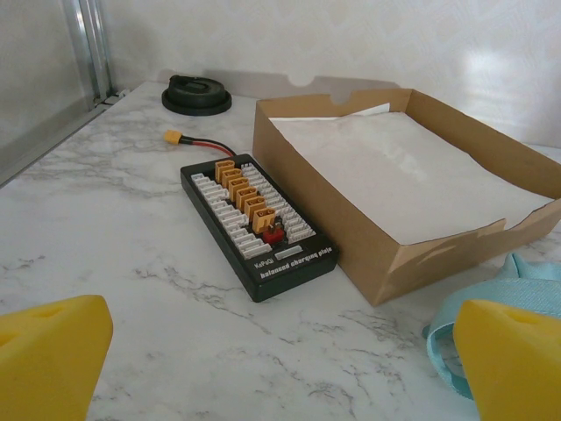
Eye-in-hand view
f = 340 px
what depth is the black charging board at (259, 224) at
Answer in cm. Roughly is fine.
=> 25
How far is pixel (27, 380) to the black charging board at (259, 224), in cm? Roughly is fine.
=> 19
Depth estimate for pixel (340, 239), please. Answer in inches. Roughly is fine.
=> 9
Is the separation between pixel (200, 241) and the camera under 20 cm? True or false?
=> false
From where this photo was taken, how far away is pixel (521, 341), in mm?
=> 70
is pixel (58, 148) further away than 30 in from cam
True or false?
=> false
